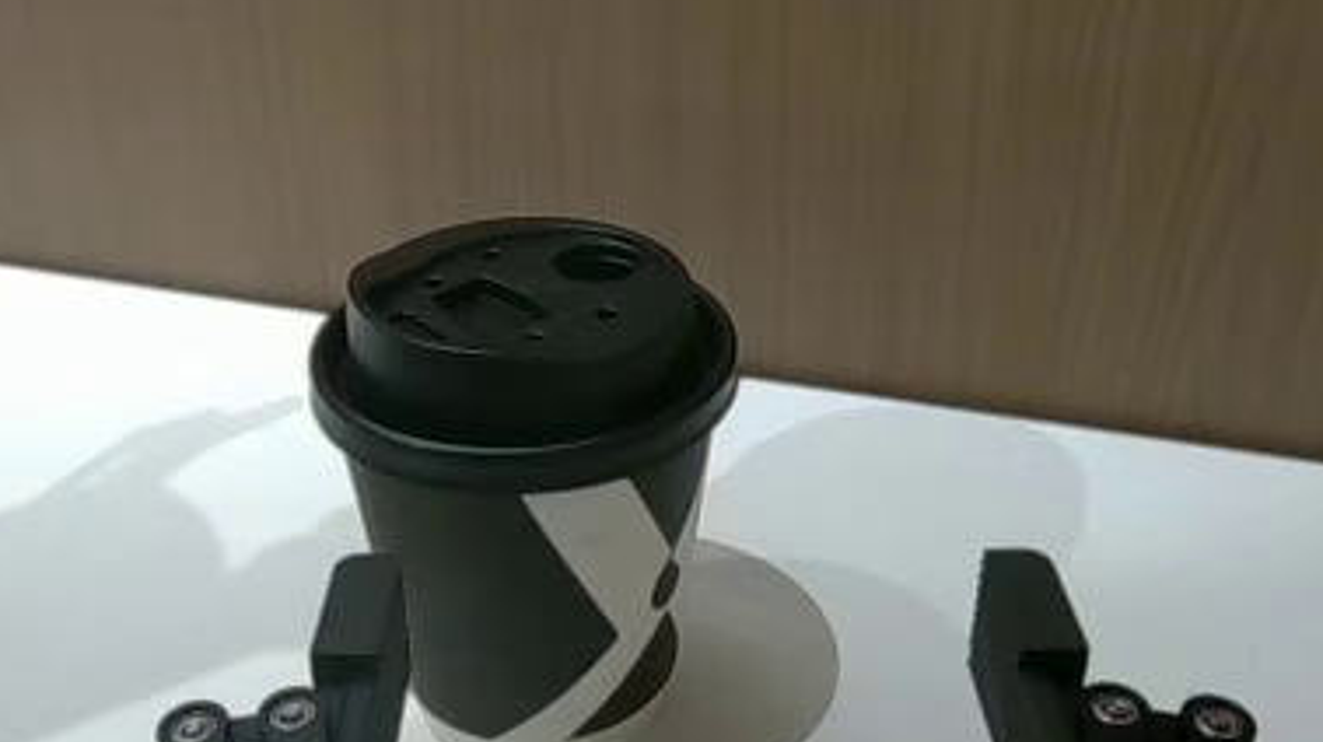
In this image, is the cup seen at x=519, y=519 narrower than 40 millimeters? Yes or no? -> No.
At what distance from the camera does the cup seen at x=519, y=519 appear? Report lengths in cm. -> 26.4 centimeters.
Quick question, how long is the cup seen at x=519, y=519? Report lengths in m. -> 0.115 meters.
